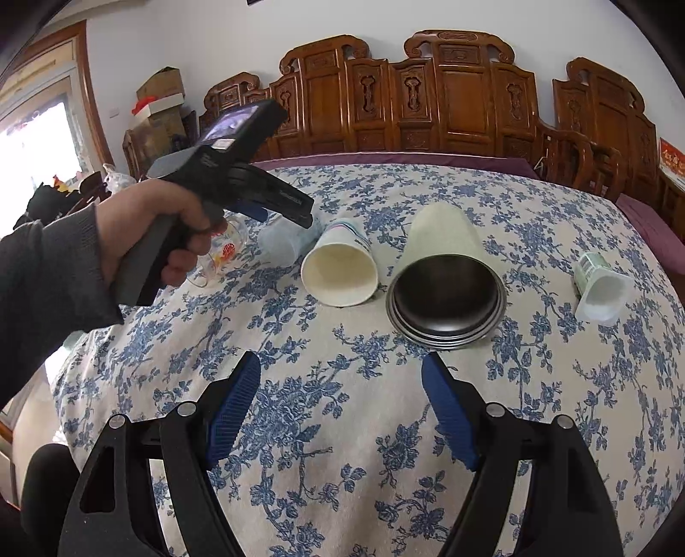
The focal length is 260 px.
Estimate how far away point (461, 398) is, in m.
0.081
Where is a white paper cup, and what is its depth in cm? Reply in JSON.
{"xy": [338, 271], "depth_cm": 24.8}
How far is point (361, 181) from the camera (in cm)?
51.7
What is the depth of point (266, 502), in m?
0.132
